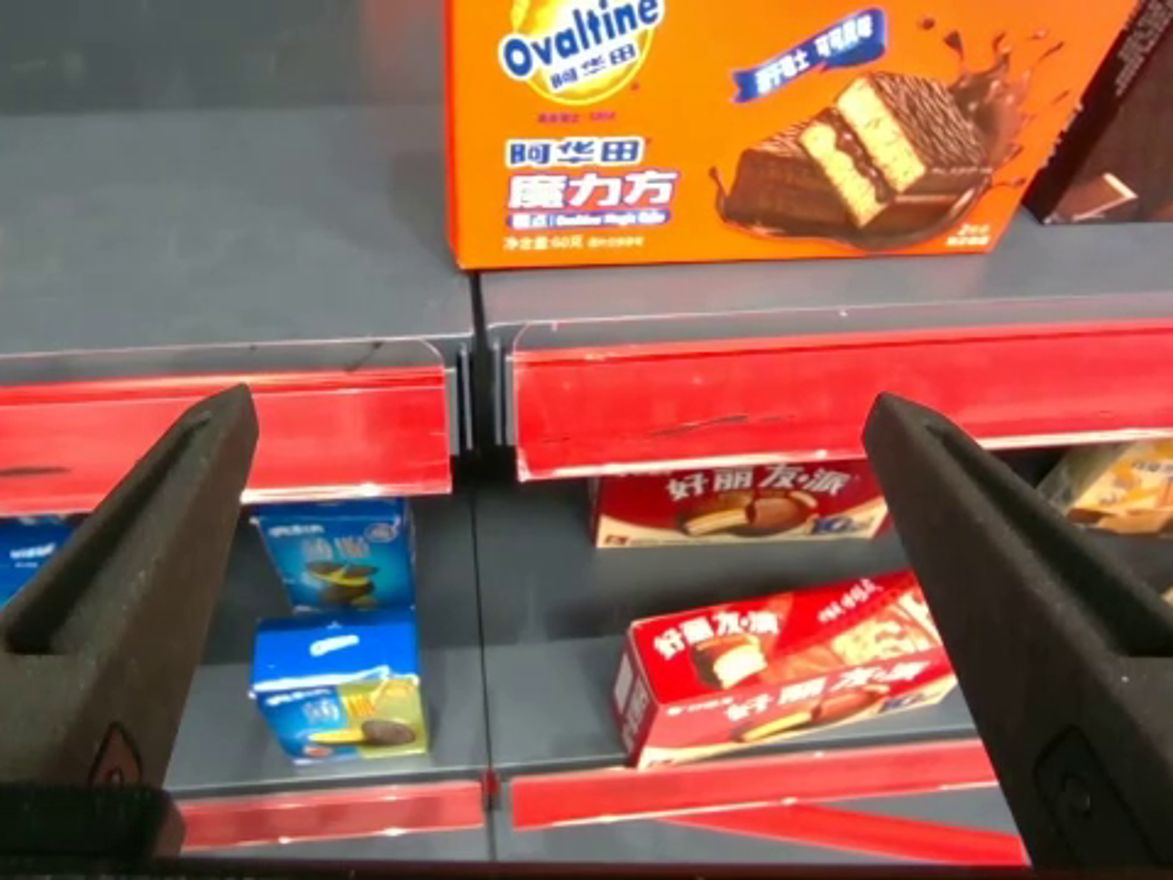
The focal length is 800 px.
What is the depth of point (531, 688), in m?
0.600
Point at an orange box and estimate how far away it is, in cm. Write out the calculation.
Position in the image: (727, 130)
Edge pixels: (450, 134), (1059, 134)
Size in the image = 1059 - 450 = 609 px
Real size ≈ 17.2 cm
Distance from the camera = focal length × real size / size in the image = 800 × 17.2 / 609 = 22.6 cm
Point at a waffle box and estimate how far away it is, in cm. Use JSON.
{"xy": [749, 673], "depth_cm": 48.4}
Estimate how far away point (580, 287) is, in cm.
24.7
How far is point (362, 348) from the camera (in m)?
0.235
